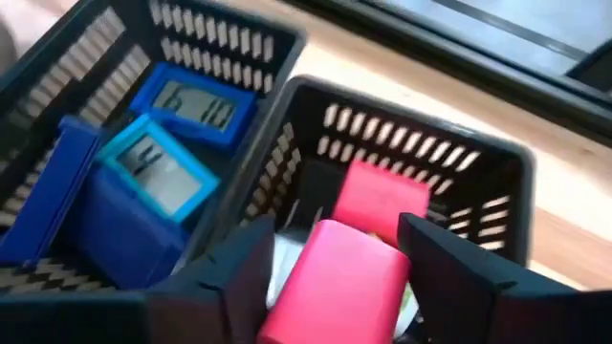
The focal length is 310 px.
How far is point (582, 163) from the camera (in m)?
0.197
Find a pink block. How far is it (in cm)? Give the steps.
Pixel: (338, 301)
Edges: (288, 278), (395, 324)
Span in pixels = sqrt((395 - 288)^2 + (324 - 278)^2) = 116 px
Actual span: about 2.9 cm
Distance = focal length * actual span / span in pixels = 310 * 2.9 / 116 = 7.8 cm
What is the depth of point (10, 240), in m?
0.123
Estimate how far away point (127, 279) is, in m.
0.138
